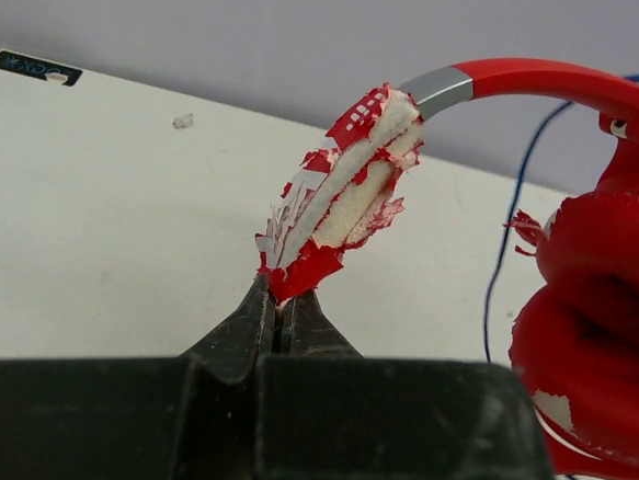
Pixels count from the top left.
How far into the scene is the spot at pixel (133, 226), counting from the camera (centimetres)? No need to be exact.
47 centimetres.
Camera-to-headband seen at (344, 191) range (centimetres)? No need to be exact.
It's 11 centimetres away.
Let me know the depth of the spot at pixel (183, 66). Measure in centimetres. No need to be exact.
Roughly 55 centimetres from the viewpoint.
how far away is the spot at pixel (595, 415) from the headband seen at (344, 191)
Measure in centimetres. No need to be exact.
I'd say 12 centimetres.
Camera-to-spot at pixel (34, 326) range (centimetres)? No need to be exact.
Roughly 39 centimetres.
Depth estimate for the spot at pixel (471, 7), please. Measure in centimetres. No need to be exact.
The spot at pixel (471, 7) sits about 44 centimetres away.
